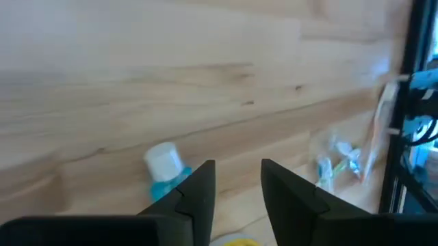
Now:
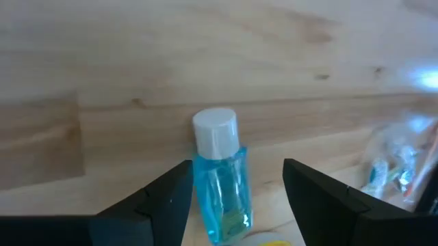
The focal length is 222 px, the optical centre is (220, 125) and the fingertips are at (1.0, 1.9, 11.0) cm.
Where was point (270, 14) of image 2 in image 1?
[193, 70]
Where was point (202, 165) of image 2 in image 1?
[156, 186]
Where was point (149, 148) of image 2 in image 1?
[116, 181]
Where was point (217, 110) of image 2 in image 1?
[162, 145]
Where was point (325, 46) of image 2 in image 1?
[244, 82]
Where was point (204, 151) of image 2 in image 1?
[156, 176]
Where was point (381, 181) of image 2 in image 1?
[329, 175]
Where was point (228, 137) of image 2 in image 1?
[171, 163]
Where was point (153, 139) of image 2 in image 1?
[118, 174]
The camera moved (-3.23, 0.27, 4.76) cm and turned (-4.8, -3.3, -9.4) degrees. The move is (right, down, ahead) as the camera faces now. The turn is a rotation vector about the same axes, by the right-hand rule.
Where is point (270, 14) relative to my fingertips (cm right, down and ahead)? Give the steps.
In image 1: (193, 70)
Lens distortion: small
Without the rotation = (193, 70) rotated by (4.8, 3.3, 9.4) degrees = (216, 47)
Disparity in x = 216 - 270 = -54 px
Pixels from centre = 216 - 220 = -4 px
Depth = (focal length * move right - pixels from centre * move ahead) / disparity = (222 * (-3.23) - (-4) * 4.76) / (-54) = (-717.06 - (-19.04)) / (-54) = -698.02 / (-54) = 12.9 cm
Right of the camera = (x - centre x) * depth / focal length = (270 - 220) * 12.9 / 222 = 2.9 cm
Down from the camera = (y - centre y) * depth / focal length = (14 - 125) * 12.9 / 222 = -6.5 cm
Offset = (right, down, depth) - fingertips = (2.9, -6.5, 12.9) - (1.0, 1.9, 11.0) = (1.9, -8.4, 1.9) cm
Would closing now pinch that exact spot? no
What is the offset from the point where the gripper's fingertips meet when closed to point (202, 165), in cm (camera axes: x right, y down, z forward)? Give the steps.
In image 1: (156, 186)
Lens distortion: small
Without the rotation = (156, 186) rotated by (4.8, 3.3, 9.4) degrees = (163, 156)
Disparity in x = 163 - 202 = -39 px
Pixels from centre = 163 - 220 = -57 px
Depth = (focal length * move right - pixels from centre * move ahead) / disparity = (222 * (-3.23) - (-57) * 4.76) / (-39) = (-717.06 - (-271.32)) / (-39) = -445.74 / (-39) = 11.4 cm
Right of the camera = (x - centre x) * depth / focal length = (202 - 220) * 11.4 / 222 = -0.9 cm
Down from the camera = (y - centre y) * depth / focal length = (165 - 125) * 11.4 / 222 = 2.1 cm
Offset = (right, down, depth) - fingertips = (-0.9, 2.1, 11.4) - (1.0, 1.9, 11.0) = (-1.9, 0.2, 0.4) cm
Would closing now pinch that exact spot? yes
